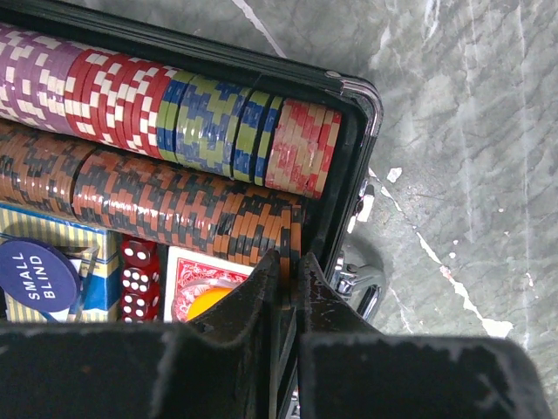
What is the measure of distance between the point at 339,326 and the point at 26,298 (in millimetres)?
213

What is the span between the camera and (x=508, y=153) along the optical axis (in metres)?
0.176

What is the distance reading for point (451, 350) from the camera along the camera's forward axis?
0.105 ft

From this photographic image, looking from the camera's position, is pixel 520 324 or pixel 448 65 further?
pixel 520 324

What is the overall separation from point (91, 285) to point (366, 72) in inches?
7.51

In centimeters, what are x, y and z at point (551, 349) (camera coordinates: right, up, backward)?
(17.3, -8.9, -22.2)

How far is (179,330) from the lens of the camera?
35 mm

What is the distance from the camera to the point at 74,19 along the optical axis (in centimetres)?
15.3

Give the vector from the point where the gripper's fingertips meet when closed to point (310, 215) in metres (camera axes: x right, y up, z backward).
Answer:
(0.009, 0.016, -0.023)

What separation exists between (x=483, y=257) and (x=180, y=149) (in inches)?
6.67

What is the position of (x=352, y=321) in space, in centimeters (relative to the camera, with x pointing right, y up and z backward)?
(1.6, -2.4, -7.8)

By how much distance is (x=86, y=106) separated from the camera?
0.504 ft

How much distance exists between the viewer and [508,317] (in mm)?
217

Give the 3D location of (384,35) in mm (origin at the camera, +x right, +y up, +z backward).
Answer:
(47, 78, -164)

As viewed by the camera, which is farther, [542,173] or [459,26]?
[542,173]

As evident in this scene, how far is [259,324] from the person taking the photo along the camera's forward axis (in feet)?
0.256

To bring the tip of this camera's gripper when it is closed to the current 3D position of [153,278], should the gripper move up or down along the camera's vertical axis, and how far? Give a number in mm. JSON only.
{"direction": "down", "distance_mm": 21}

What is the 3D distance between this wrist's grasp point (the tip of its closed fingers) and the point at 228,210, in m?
0.039

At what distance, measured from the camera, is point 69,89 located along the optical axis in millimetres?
153

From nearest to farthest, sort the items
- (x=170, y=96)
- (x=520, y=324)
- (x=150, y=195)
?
(x=170, y=96)
(x=150, y=195)
(x=520, y=324)

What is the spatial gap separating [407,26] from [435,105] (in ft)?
0.123

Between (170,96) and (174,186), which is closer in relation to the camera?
(170,96)

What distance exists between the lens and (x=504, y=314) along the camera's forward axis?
217mm

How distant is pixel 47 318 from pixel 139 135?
0.482ft

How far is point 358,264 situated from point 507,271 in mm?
85

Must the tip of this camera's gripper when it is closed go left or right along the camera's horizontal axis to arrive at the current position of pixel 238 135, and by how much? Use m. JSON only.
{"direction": "left", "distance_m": 0.022}

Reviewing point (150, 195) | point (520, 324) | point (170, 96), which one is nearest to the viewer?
point (170, 96)
